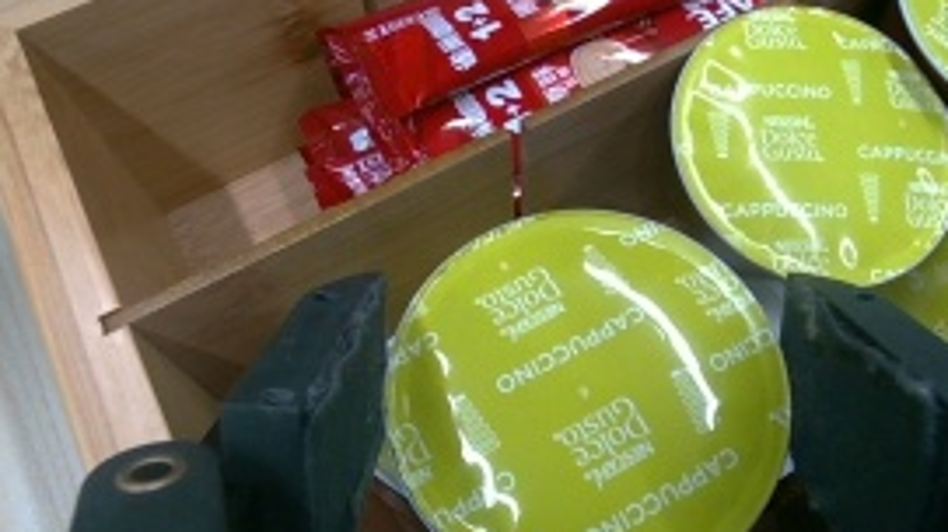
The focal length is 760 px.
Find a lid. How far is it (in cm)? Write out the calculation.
Position in the image: (585, 390)
Edge pixels: (390, 406), (785, 406)
Size in pixels = 785 - 390 = 395 px
Real size ≈ 4.4 cm
Depth = focal length × real size / size in pixels = 760 × 4.4 / 395 = 8.5 cm
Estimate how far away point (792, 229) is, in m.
0.13
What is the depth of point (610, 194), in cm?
15.8
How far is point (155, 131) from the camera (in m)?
0.18
